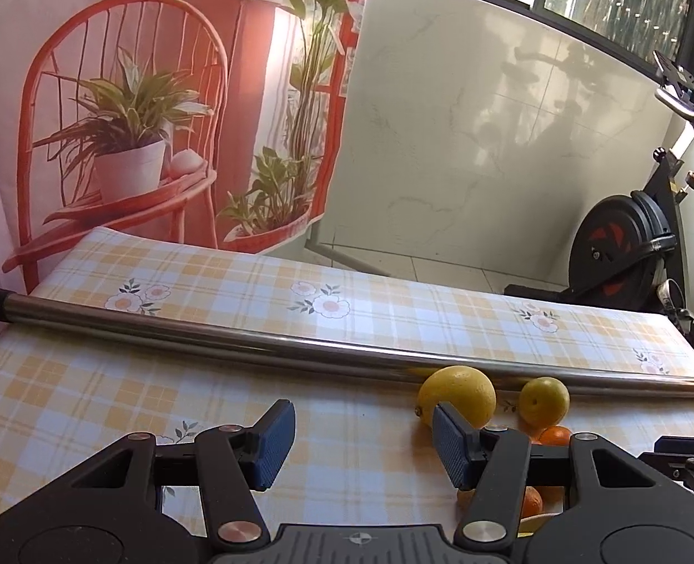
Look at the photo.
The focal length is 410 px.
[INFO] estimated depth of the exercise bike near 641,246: 100.8 cm
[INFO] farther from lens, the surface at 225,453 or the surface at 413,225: the surface at 413,225
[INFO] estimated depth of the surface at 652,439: 32.6 cm
